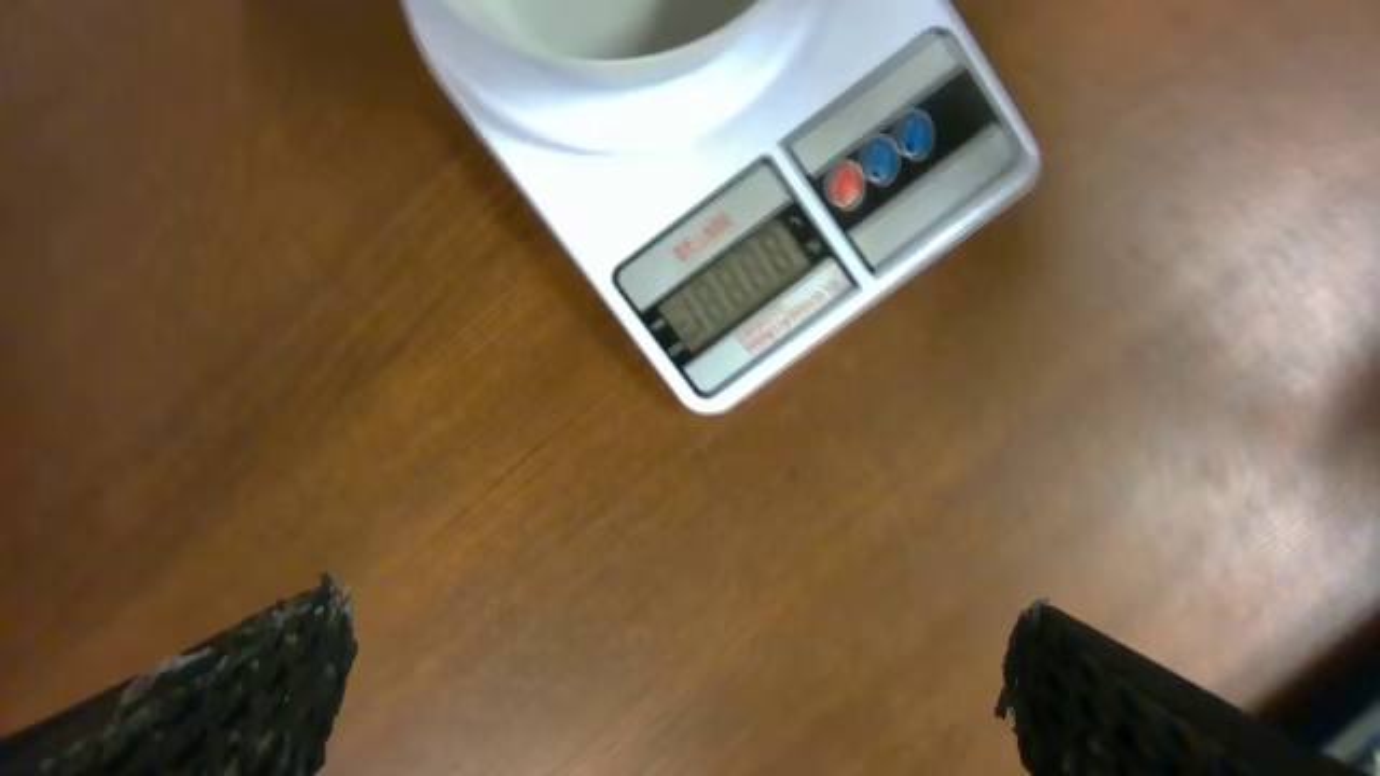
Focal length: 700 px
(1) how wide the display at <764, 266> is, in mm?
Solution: 20 millimetres
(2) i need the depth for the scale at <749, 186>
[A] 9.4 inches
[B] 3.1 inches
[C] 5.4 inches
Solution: A
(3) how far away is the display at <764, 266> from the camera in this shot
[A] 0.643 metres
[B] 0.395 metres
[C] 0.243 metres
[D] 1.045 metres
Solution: C
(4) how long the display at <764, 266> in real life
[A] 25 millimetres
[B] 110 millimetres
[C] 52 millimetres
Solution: C
